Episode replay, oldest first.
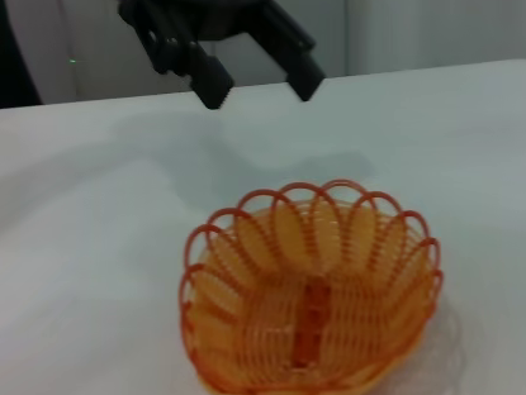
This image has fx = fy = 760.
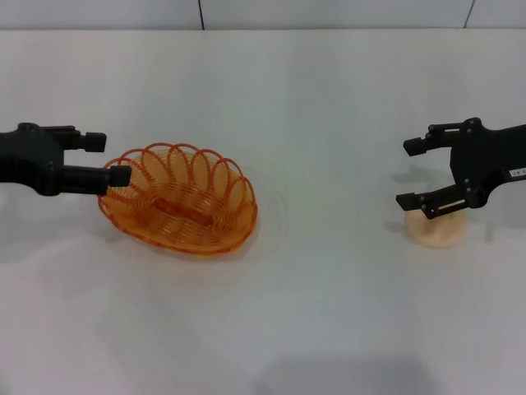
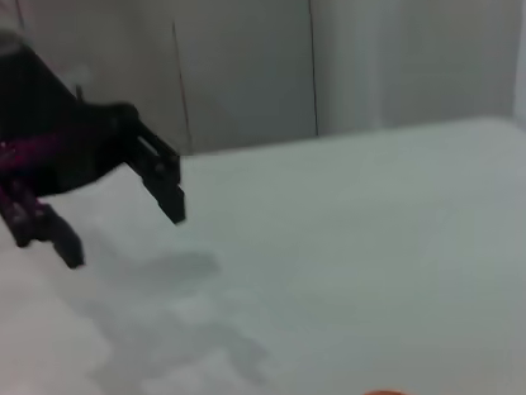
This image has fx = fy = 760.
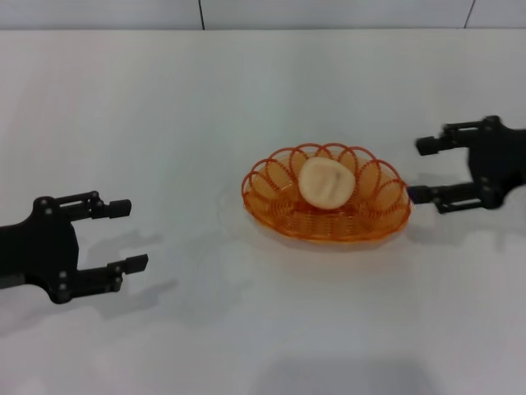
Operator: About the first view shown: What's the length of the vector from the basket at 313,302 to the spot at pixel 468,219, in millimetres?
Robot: 155
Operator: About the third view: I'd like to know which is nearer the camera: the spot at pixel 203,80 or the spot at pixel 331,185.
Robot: spot at pixel 331,185
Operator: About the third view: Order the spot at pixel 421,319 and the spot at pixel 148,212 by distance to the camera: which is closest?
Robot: spot at pixel 421,319
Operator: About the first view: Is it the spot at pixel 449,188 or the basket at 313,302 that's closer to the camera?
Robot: basket at 313,302
